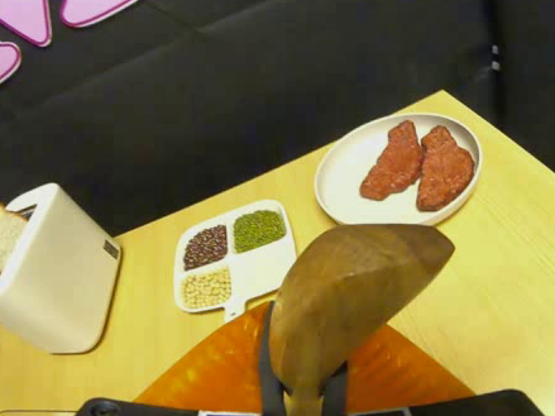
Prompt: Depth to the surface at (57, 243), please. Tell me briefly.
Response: In this image, the depth of the surface at (57, 243) is roughly 0.458 metres.

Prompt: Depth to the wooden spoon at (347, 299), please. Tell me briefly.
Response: In this image, the depth of the wooden spoon at (347, 299) is roughly 0.080 metres.

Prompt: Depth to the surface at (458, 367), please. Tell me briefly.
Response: In this image, the depth of the surface at (458, 367) is roughly 0.287 metres.

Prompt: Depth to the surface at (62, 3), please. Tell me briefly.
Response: In this image, the depth of the surface at (62, 3) is roughly 0.461 metres.

